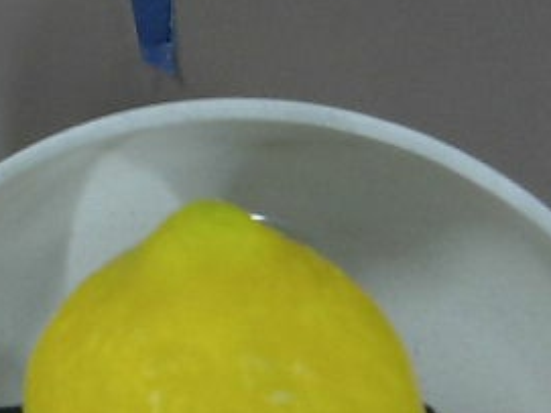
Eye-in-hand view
- the point at column 460, row 143 depth from viewpoint: 22.7 cm
- the point at column 19, row 312 depth from viewpoint: 20.9 cm
- the point at column 529, row 285 depth from viewpoint: 20.3 cm
- the point at column 92, row 228 depth from viewpoint: 20.5 cm
- the point at column 411, row 287 depth from viewpoint: 21.9 cm
- the point at column 308, row 411 depth from viewpoint: 12.2 cm
